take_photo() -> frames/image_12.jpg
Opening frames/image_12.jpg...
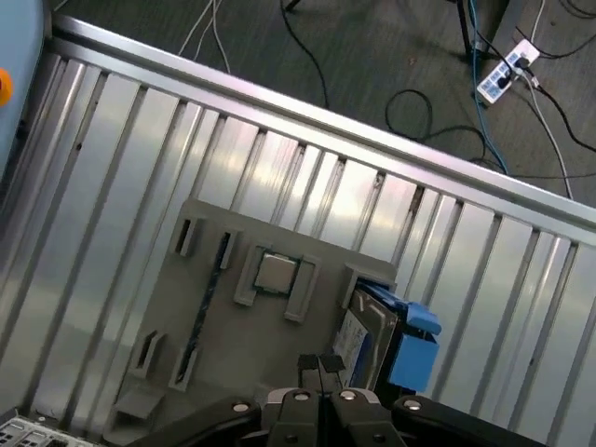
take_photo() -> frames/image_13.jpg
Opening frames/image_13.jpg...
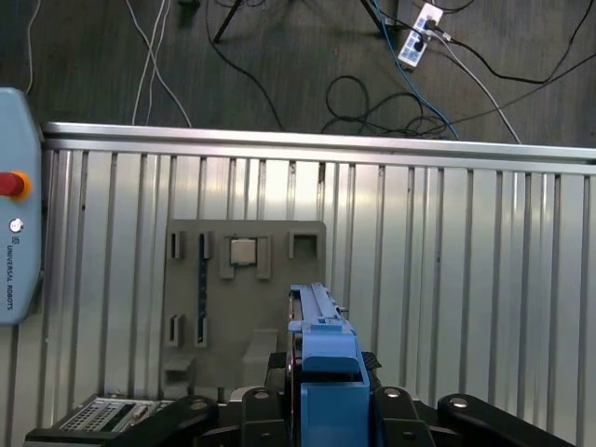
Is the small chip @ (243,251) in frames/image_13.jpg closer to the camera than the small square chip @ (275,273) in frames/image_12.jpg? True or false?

false

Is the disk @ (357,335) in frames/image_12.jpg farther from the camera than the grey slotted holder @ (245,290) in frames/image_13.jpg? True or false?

false

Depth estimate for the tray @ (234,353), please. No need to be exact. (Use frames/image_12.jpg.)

335 mm

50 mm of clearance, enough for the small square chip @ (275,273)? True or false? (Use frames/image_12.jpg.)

true

